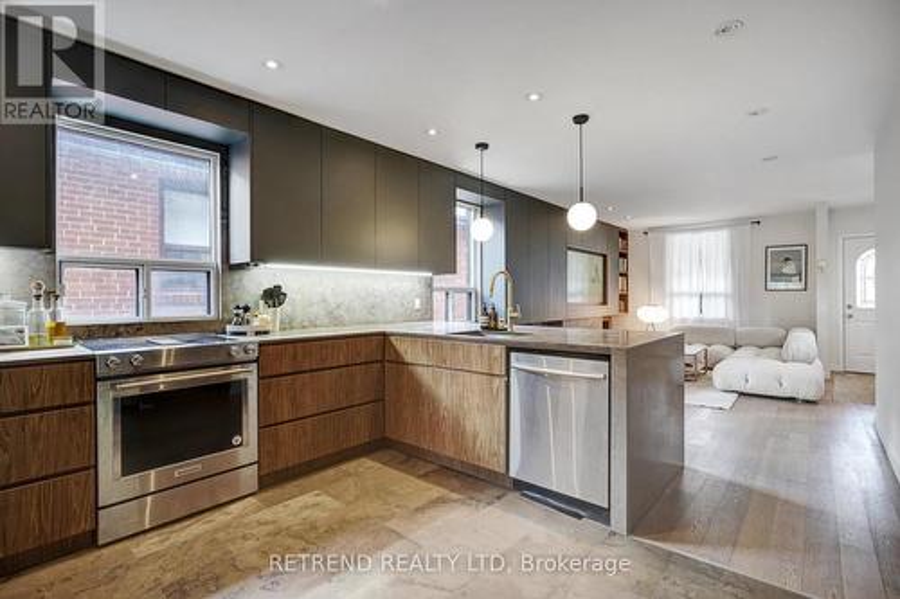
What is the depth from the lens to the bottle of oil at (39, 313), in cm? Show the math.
Opposite edges: (37, 280), (37, 346)
Physical span across the line of sight: about 35.0 cm
Span in pixels = 346 - 280 = 66 px
Focal length: about 430 px
Depth = focal length * physical span / span in pixels = 430 * 35.0 / 66 = 228.0 cm
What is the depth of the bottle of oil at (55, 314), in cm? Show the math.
Opposite edges: (50, 291), (61, 342)
Physical span across the line of sight: about 28.1 cm
Span in pixels = sqrt((61 - 50)^2 + (342 - 291)^2) = 52 px
Depth = focal length * physical span / span in pixels = 430 * 28.1 / 52 = 232.4 cm
